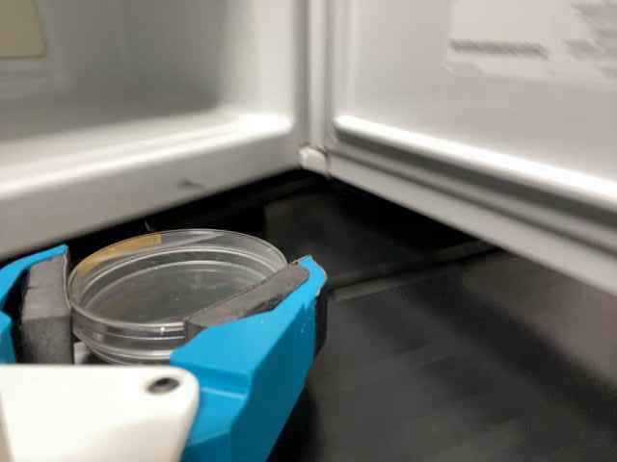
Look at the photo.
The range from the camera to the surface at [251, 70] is 35.3 centimetres.
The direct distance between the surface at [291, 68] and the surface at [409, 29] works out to 10.7 centimetres.
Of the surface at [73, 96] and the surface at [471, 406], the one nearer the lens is the surface at [471, 406].
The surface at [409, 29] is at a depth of 24.1 centimetres.
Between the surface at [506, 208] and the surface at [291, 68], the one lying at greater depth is the surface at [291, 68].
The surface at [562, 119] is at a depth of 18.5 centimetres.
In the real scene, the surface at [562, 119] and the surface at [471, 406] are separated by 12.6 centimetres, point to point.
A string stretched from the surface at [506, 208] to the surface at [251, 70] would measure 23.1 centimetres.
